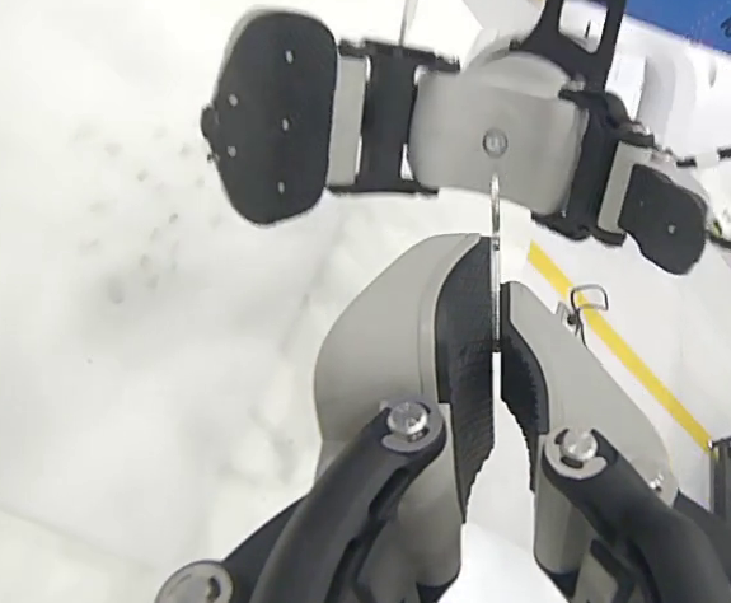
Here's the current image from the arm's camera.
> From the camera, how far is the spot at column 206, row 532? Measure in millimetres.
278 millimetres
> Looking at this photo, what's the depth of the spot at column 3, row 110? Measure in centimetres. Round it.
29 centimetres
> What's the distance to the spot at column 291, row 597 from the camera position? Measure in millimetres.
71 millimetres
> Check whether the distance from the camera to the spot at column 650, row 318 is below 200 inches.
yep
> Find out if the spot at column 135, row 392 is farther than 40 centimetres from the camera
nope
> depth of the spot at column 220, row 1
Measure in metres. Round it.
0.41 metres
